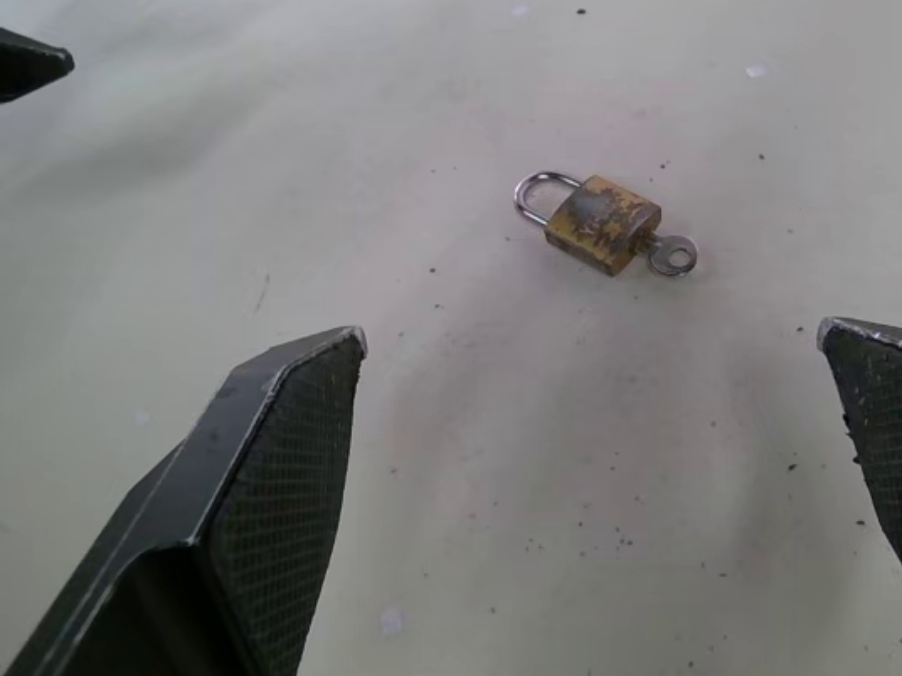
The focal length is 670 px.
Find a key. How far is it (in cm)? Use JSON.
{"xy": [668, 256], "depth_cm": 16.5}
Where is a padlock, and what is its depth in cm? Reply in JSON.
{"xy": [596, 221], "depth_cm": 16.5}
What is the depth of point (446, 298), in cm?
17.3
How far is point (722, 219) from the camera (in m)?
0.169
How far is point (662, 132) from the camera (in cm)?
18.9
